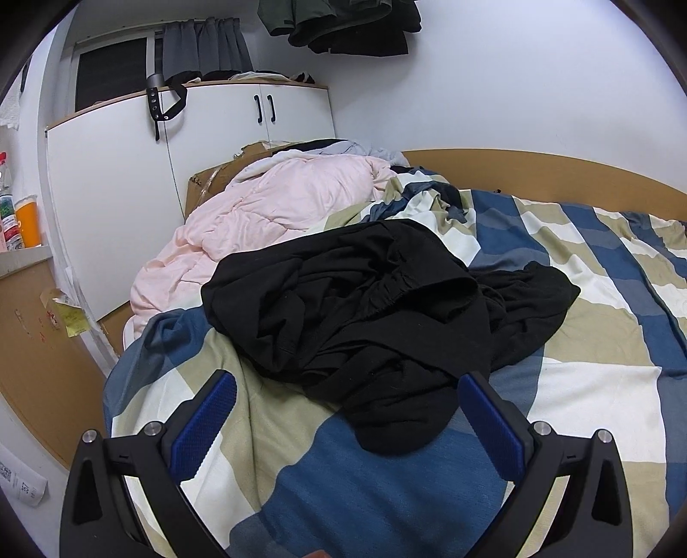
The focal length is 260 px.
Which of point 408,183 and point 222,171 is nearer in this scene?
point 408,183

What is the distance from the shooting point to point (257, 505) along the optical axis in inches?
5.20

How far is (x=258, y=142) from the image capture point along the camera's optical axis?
0.913 meters

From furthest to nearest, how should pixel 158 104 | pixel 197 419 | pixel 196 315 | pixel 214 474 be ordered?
pixel 158 104 → pixel 196 315 → pixel 214 474 → pixel 197 419

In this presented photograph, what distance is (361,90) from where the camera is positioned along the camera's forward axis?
39.98 inches

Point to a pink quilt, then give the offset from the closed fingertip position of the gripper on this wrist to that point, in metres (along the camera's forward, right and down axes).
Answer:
(266,214), offset (0.438, -0.177, -0.215)

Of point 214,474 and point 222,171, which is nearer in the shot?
point 214,474

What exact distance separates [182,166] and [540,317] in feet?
3.361

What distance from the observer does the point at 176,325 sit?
0.261m

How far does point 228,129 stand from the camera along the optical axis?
2.616 feet

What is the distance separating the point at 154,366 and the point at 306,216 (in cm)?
43.8

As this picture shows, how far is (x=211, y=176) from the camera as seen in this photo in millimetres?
775

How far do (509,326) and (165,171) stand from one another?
0.989 metres

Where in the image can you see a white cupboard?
(128,163)

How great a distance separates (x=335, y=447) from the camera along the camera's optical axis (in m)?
0.190

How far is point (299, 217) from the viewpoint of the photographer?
56.1cm

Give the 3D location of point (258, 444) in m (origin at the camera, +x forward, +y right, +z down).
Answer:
(0.191, -0.073, 0.129)

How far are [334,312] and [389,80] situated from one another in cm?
121.3

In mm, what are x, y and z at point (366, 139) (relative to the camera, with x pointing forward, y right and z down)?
(1149, 109, -762)
